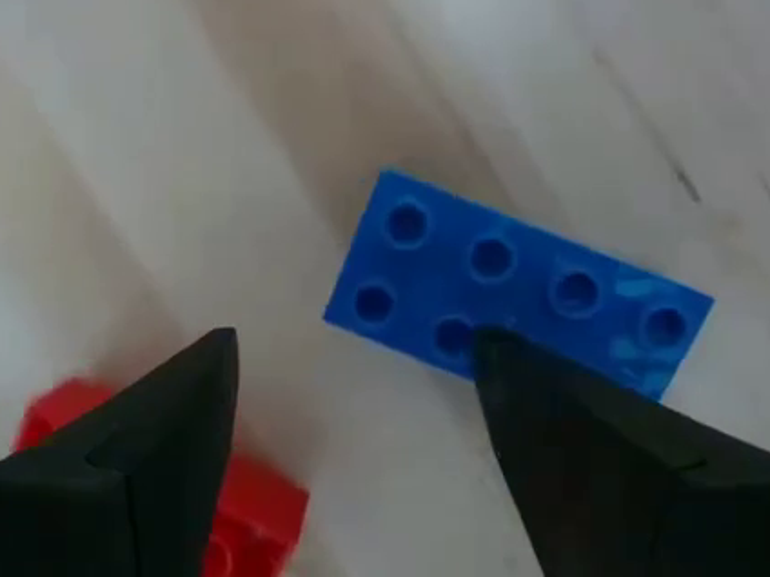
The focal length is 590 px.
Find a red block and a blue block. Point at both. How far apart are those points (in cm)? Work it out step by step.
Red block: at (256, 525), depth: about 12.0 cm
Blue block: at (454, 269), depth: about 10.7 cm
Difference across the image: about 6.4 cm
Depth difference = 12.0 - 10.7 = 1.3 cm
Straight-line distance = sqrt(difference across the image^2 + depth difference^2) = sqrt(6.4^2 + 1.3^2) = 6.5 cm
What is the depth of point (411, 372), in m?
0.133
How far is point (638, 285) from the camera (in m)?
0.104
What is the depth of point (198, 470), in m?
0.078
